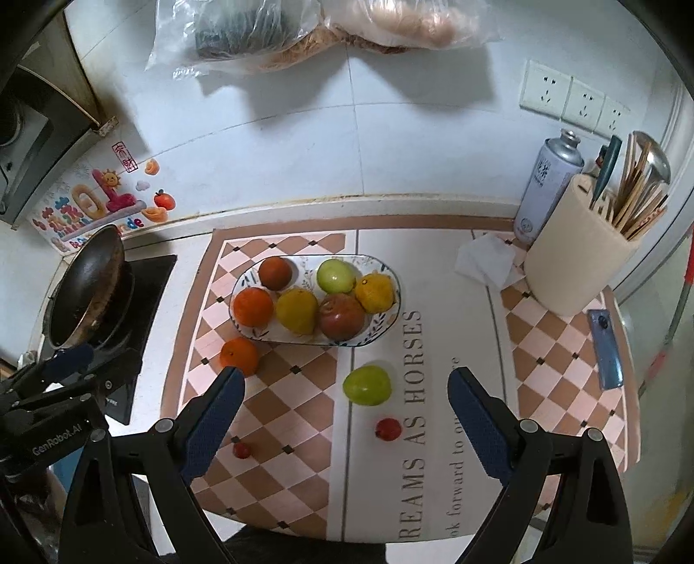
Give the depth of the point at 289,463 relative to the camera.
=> 0.310 meters.
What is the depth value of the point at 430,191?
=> 0.464 meters.
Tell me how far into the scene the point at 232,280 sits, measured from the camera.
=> 0.480 meters.
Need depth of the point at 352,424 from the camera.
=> 0.332 meters.
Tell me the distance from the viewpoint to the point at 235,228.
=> 0.550 meters.
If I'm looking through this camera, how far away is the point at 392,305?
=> 0.388 meters.
